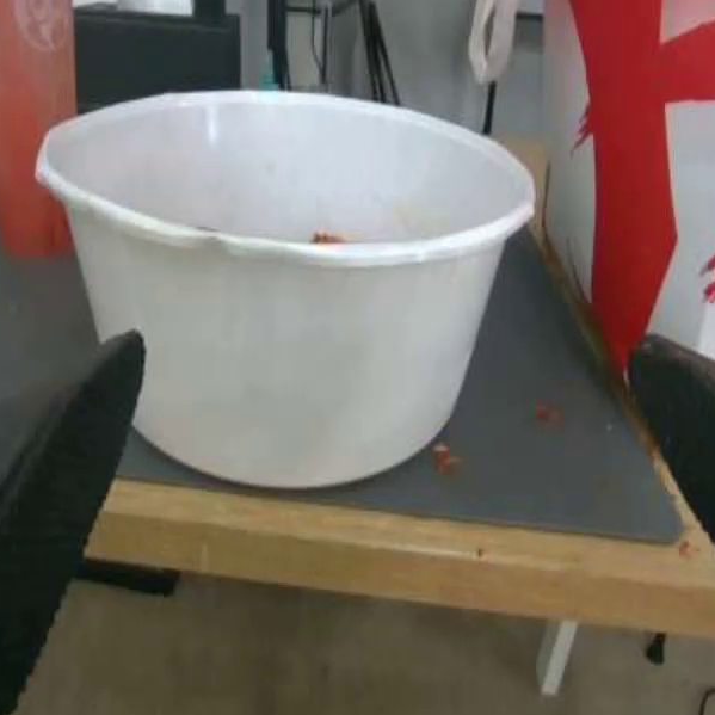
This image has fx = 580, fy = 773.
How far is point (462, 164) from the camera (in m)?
0.343
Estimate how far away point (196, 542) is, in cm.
24.1
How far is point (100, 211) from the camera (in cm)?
20.2
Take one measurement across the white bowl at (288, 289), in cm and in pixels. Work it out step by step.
Real size ≈ 16.5 cm
Edges: (87, 289), (488, 289)
Apparent size = 488 − 87 = 401 px
